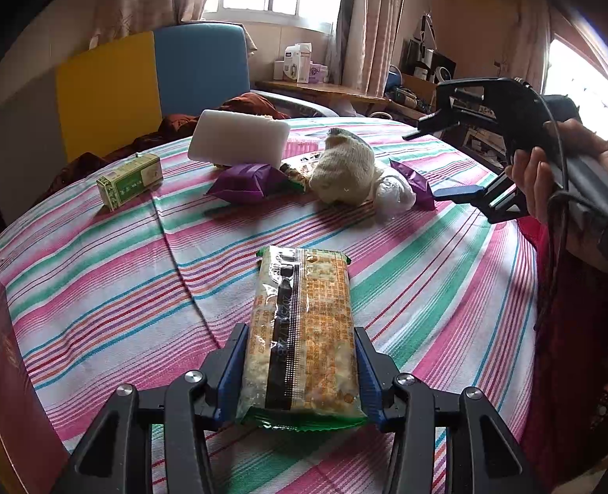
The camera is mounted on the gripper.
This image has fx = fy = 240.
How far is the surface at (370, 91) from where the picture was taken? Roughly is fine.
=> 135 cm
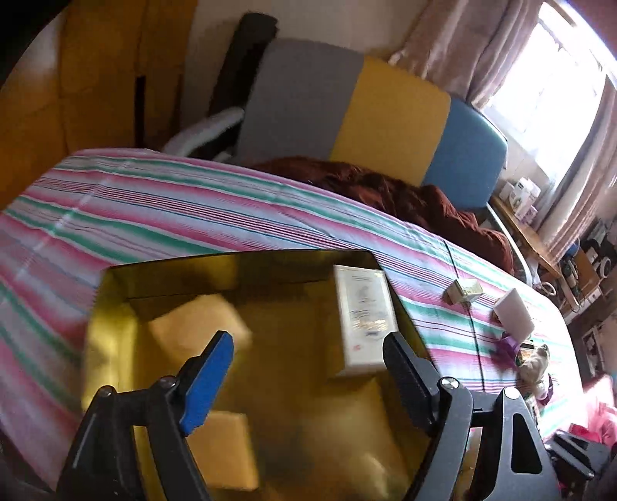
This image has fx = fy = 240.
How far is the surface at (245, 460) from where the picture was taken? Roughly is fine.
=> 11 cm
